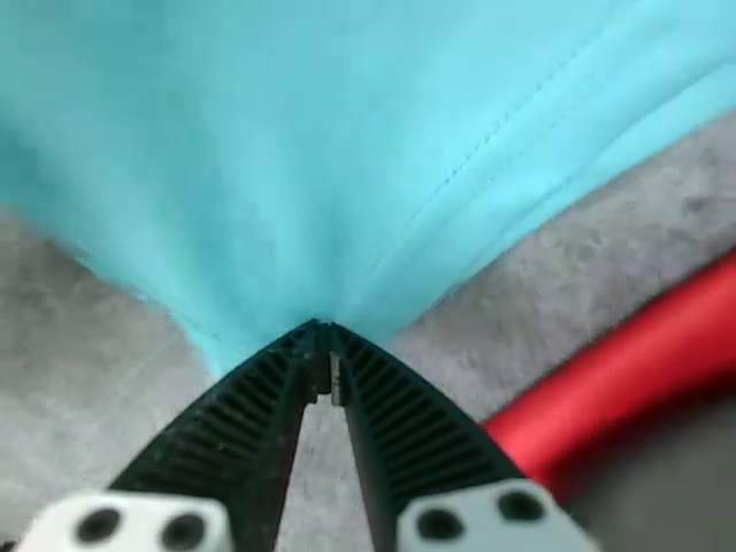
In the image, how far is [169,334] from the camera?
0.160 metres

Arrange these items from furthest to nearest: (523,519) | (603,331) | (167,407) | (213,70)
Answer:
(167,407)
(603,331)
(213,70)
(523,519)

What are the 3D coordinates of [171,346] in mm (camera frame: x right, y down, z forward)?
(-59, 24, 162)

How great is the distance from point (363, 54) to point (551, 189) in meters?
0.055

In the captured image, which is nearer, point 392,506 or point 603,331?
point 392,506

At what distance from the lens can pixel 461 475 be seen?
87 millimetres

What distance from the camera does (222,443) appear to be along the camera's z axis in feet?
0.303

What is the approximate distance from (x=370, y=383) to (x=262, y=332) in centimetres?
5.5

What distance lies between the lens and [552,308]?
0.144 metres

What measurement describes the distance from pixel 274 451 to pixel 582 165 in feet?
0.307

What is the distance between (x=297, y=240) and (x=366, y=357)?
3.9 cm

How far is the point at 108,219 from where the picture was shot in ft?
0.462

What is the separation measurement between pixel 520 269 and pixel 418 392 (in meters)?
0.052

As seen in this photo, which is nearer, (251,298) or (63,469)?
(251,298)

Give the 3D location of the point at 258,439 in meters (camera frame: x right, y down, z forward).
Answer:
(-0.018, 0.031, 0.094)

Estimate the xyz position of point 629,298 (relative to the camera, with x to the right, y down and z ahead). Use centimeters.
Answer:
(7.2, 0.8, 14.1)

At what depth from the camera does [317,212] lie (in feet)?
0.442

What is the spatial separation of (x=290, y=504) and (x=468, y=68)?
165 mm

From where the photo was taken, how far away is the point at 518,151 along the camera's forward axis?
4.86 inches

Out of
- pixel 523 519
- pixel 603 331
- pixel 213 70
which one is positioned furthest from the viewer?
pixel 603 331

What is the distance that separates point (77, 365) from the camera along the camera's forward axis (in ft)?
0.557

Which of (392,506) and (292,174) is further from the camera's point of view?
(292,174)

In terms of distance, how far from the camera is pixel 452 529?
0.248 ft
